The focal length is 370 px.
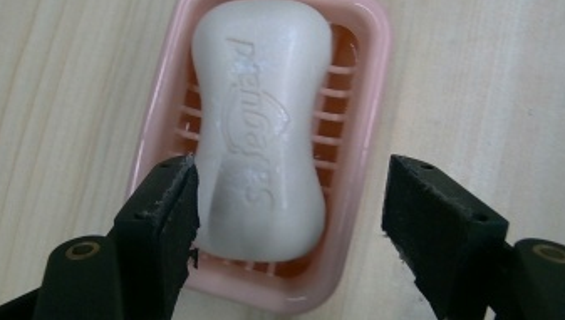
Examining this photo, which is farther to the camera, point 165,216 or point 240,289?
point 240,289

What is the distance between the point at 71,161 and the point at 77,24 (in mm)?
71

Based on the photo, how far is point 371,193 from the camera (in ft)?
0.530

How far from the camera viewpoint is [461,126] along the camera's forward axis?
16.2 cm

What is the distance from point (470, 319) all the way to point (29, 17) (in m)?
0.227

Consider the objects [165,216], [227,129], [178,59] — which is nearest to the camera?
[165,216]

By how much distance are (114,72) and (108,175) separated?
0.167ft

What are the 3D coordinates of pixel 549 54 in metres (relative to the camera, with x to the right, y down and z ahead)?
(0.114, -0.045, 0.162)

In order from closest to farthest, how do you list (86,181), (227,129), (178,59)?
(227,129)
(178,59)
(86,181)

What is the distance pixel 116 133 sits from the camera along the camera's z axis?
0.172 meters

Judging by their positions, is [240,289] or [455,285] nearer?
[455,285]

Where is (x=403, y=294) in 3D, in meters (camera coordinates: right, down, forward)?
(0.051, 0.057, 0.157)

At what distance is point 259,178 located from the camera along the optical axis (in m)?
0.116

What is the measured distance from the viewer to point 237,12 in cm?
12.6

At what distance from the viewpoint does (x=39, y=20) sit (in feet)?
0.592

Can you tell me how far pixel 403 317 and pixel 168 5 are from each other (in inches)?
7.07

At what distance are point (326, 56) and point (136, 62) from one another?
9.9 cm

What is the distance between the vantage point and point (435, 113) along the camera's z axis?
0.534 ft

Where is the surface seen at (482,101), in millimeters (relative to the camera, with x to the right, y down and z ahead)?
(86, -25, 162)

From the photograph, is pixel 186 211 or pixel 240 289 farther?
pixel 240 289

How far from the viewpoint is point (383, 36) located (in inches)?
5.29

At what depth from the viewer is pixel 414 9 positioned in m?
0.167
